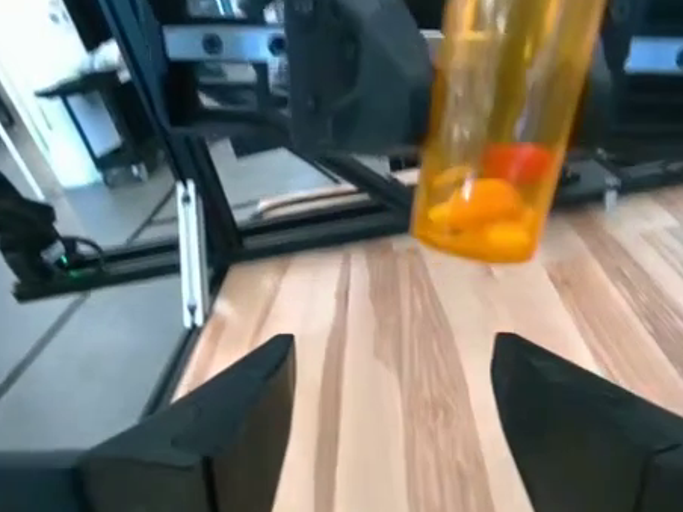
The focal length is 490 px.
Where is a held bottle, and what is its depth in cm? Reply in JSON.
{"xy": [503, 133], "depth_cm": 7.3}
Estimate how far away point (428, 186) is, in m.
0.080
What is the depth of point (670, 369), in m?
0.311
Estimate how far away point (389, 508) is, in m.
0.275
